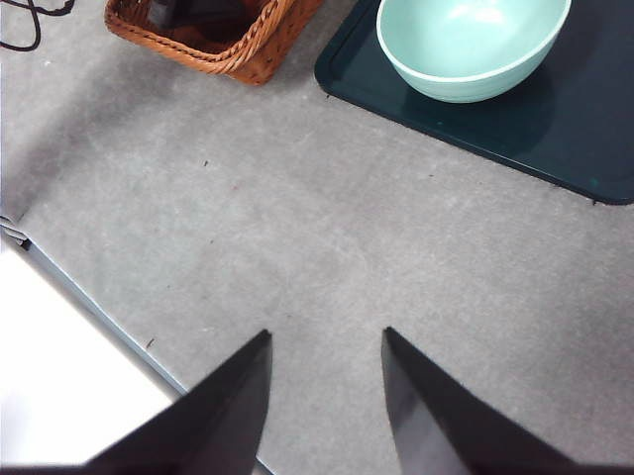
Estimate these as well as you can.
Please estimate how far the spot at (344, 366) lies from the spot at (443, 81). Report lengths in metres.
0.192
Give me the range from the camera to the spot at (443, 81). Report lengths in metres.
0.277
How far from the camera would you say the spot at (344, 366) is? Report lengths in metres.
0.294
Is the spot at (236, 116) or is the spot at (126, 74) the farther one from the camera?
spot at (126, 74)
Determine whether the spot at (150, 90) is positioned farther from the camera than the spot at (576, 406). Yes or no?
yes
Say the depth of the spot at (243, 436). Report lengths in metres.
0.093
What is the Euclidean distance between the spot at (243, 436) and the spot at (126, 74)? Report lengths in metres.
0.478
